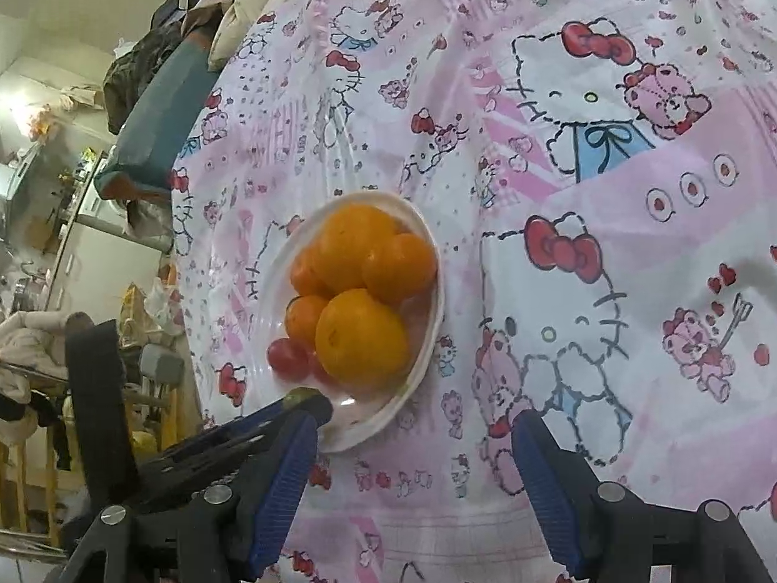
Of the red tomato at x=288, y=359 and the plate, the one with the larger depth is the red tomato.
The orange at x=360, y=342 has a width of 6.1 centimetres.
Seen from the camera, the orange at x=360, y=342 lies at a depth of 21.9 centimetres.
